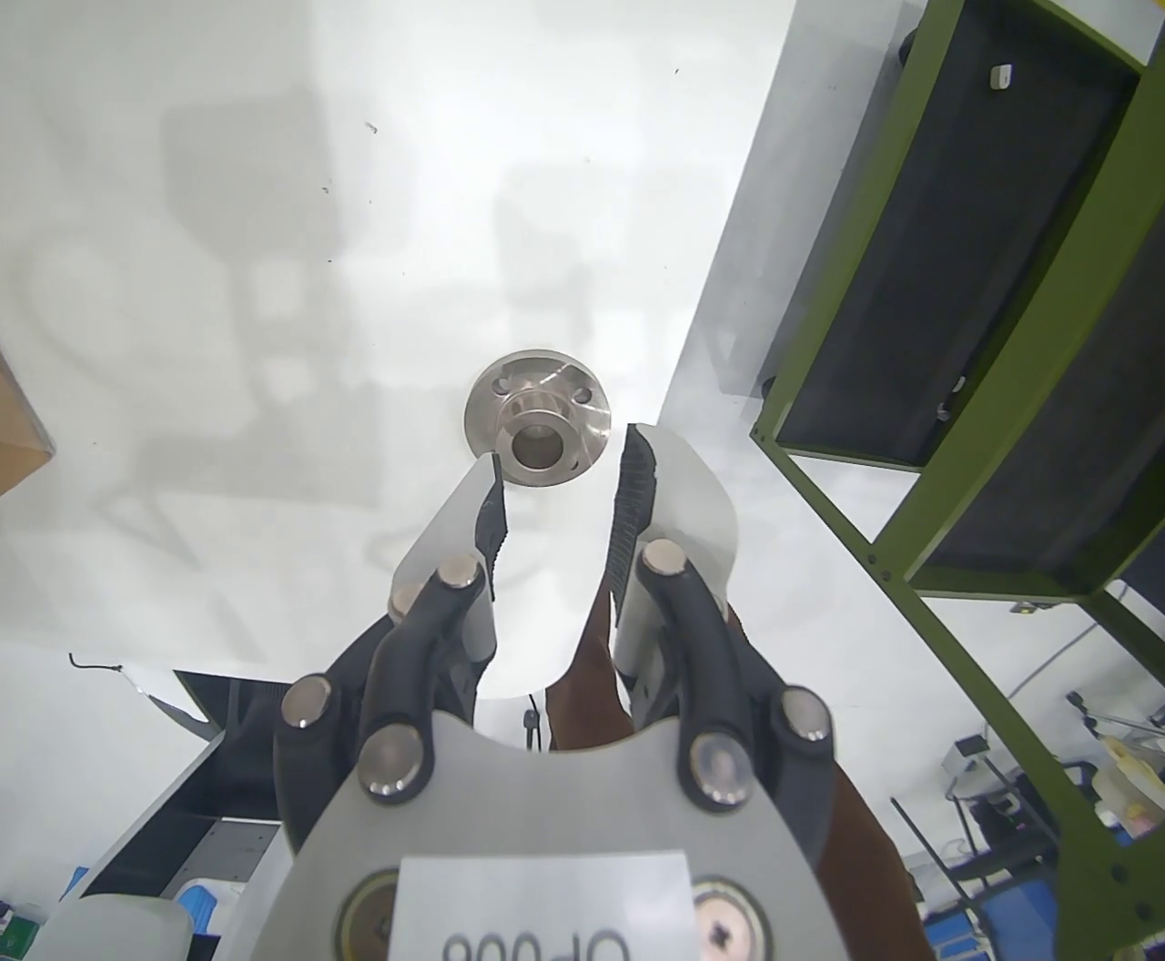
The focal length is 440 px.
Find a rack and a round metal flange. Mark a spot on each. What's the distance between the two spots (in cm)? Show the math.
Rack: pixel (1000, 319), depth ≈ 64.6 cm
Round metal flange: pixel (539, 433), depth ≈ 15.0 cm
Gap in the image plane ≈ 74.2 cm
Depth gap = 64.6 - 15.0 = 49.6 cm
Total distance = sqrt(gap in the image plane^2 + depth gap^2) = sqrt(74.2^2 + 49.6^2) = 89.3 cm
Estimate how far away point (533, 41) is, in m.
0.11
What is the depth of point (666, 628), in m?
0.07
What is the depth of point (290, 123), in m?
0.12
